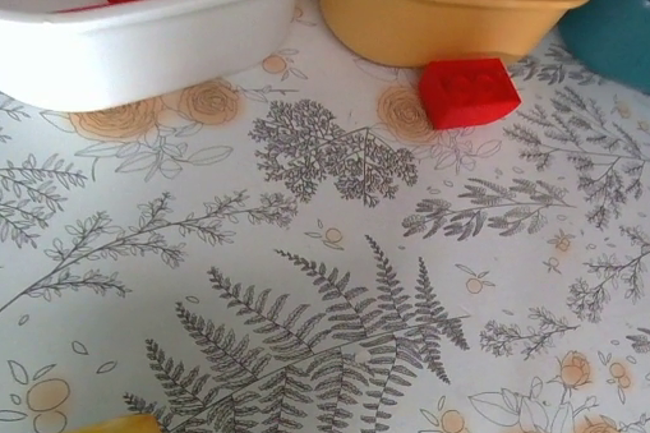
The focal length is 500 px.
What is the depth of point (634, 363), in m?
0.260
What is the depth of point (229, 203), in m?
0.225
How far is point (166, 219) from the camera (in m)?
0.213
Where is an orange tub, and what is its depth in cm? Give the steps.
Location: (434, 23)
Edges: (319, 7), (577, 7)
Size in the image = 577 - 319 = 258 px
Actual size ~ 13.8 cm
Depth = focal length * actual size / size in the image = 500 * 13.8 / 258 = 26.7 cm
